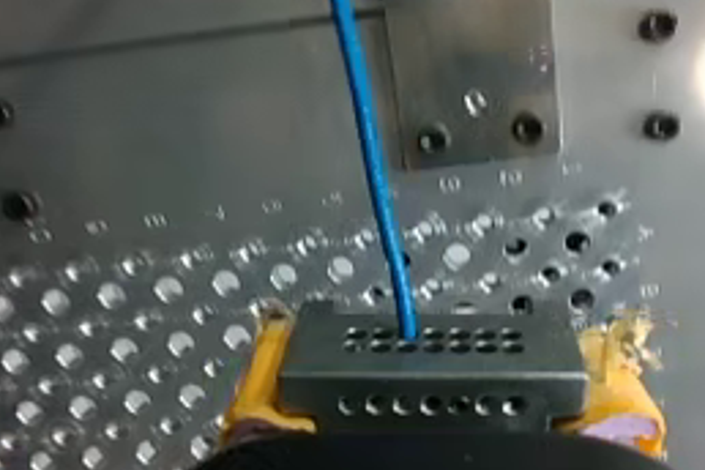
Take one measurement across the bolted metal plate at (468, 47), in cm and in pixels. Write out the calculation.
True span ≈ 5.0 cm
Edge pixels: (392, 67), (553, 57)
Span in pixels = √((553 - 392)² + (67 - 57)²) = 161 px
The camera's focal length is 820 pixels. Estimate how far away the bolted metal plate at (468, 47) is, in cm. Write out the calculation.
Distance = focal length · true span / span in pixels = 820 · 5.0 / 161 = 25.5 cm
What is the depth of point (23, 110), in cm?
26.9
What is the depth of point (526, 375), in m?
0.113
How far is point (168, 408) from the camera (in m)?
0.297
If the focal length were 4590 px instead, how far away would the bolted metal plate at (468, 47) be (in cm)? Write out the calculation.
Distance = focal length · true span / span in pixels = 4590 · 5.0 / 161 = 142.5 cm
